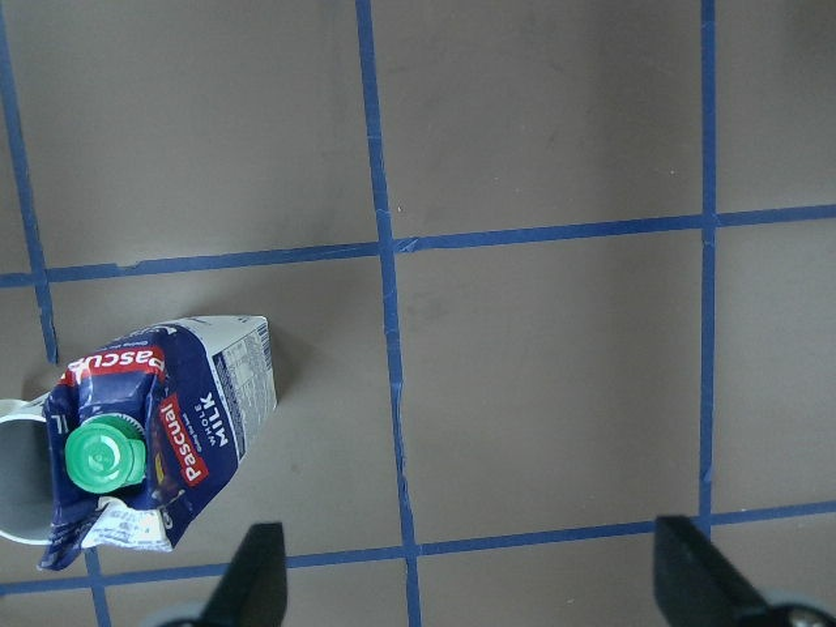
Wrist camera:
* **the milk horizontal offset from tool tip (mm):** left: 130
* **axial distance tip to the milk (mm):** 109
